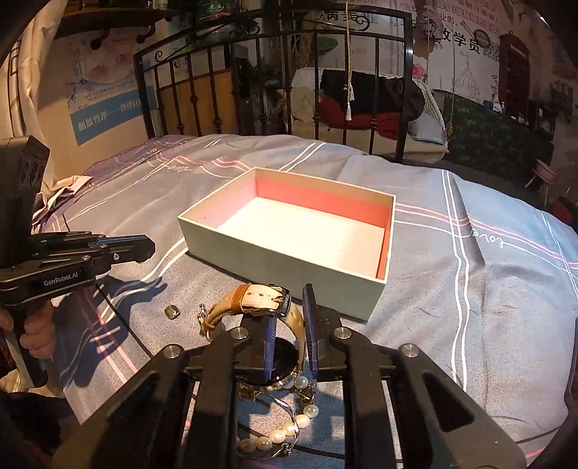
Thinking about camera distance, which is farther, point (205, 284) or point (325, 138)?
point (325, 138)

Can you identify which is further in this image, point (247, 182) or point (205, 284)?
point (247, 182)

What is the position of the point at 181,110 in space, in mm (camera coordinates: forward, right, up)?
(877, -517, 601)

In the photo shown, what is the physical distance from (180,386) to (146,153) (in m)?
0.774

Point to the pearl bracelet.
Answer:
(289, 429)

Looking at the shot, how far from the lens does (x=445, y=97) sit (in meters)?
1.432

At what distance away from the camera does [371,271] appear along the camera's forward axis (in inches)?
8.42

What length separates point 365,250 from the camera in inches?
9.46

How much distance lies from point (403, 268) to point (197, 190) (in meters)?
0.316

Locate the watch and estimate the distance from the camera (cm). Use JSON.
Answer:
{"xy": [253, 301], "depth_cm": 9.5}

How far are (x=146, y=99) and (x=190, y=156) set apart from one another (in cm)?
83.7

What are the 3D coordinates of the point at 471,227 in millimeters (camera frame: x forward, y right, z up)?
(246, 270, 8)

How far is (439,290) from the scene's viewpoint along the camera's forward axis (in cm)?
17.7

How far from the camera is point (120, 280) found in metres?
0.188

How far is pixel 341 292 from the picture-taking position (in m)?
0.159

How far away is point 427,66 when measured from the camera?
59.60 inches

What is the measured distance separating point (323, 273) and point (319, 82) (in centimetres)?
167.9

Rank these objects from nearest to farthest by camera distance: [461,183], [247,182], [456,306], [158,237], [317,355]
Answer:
[317,355] < [456,306] < [158,237] < [247,182] < [461,183]

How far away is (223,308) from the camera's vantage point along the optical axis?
10.1 cm
